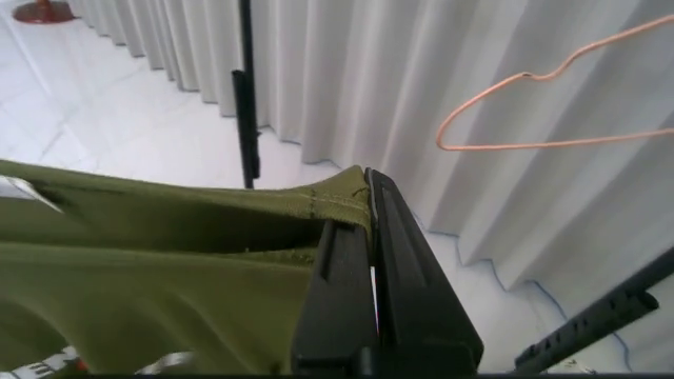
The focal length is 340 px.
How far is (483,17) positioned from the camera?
908mm

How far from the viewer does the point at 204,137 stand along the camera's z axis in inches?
66.54

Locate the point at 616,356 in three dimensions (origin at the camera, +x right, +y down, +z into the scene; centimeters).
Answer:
(97.7, 57.9, 113.8)

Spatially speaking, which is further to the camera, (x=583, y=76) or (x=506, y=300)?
(x=506, y=300)

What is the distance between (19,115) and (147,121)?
58.1 centimetres

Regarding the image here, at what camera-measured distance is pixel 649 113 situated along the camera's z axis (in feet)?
2.574

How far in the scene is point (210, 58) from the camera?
68.03 inches

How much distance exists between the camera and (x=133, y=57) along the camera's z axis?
217.4 centimetres

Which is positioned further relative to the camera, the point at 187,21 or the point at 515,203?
the point at 187,21

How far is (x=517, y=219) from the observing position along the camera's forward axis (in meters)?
1.134

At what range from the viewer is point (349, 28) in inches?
46.87

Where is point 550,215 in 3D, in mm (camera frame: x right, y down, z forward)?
(689, 86, 1059)

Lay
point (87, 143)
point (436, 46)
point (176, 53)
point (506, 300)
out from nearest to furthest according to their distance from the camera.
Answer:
point (436, 46) < point (506, 300) < point (87, 143) < point (176, 53)

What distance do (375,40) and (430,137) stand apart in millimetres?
384

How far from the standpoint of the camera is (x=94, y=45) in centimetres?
221.5

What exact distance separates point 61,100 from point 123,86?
1.003 ft

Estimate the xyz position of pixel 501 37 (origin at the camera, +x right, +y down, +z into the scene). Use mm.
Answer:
(453, -404, 898)

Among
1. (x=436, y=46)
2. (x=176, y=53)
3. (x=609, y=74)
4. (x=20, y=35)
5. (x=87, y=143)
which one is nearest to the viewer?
(x=609, y=74)

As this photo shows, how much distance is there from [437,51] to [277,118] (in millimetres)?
885

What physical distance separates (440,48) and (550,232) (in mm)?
672

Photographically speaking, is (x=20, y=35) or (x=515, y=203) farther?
(x=20, y=35)

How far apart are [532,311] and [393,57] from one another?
1039 millimetres

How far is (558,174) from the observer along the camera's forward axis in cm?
99.0
